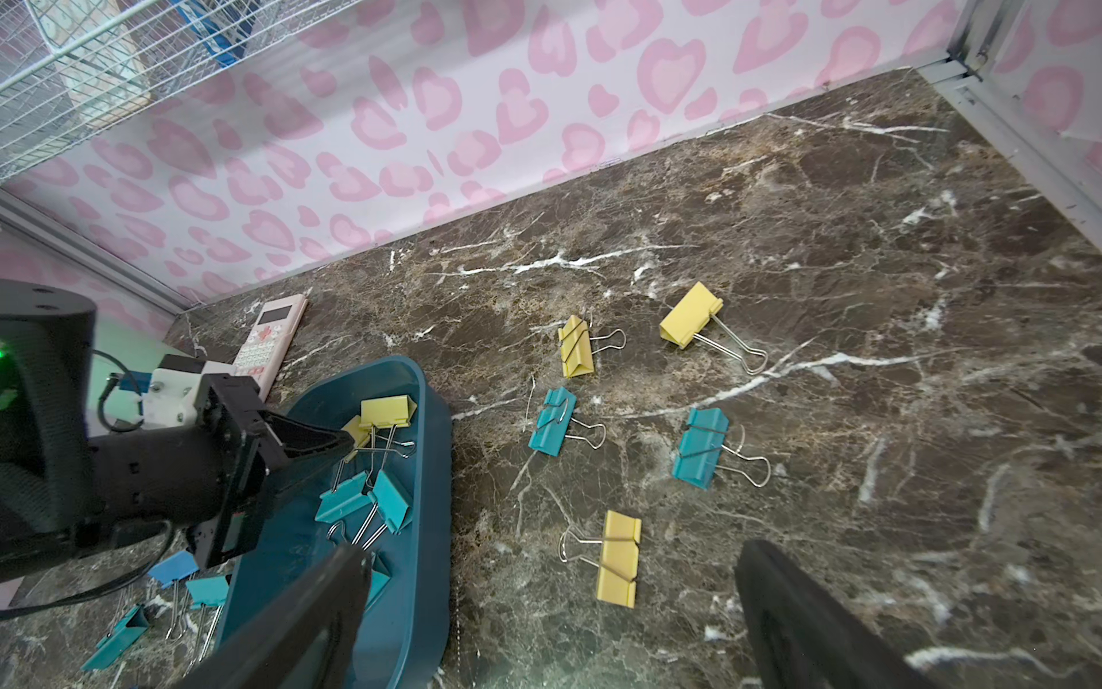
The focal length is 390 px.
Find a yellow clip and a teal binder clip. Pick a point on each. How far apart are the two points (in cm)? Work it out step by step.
Yellow clip: pixel (575, 348), depth ≈ 34.1 cm
Teal binder clip: pixel (132, 625), depth ≈ 38.4 cm
Gap in the image plane ≈ 50.9 cm
Depth gap = 38.4 - 34.1 = 4.3 cm
Distance = √(gap in the image plane² + depth gap²) = √(50.9² + 4.3²) = 51.1 cm
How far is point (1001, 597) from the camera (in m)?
0.201
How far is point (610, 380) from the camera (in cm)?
33.7
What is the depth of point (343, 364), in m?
0.473
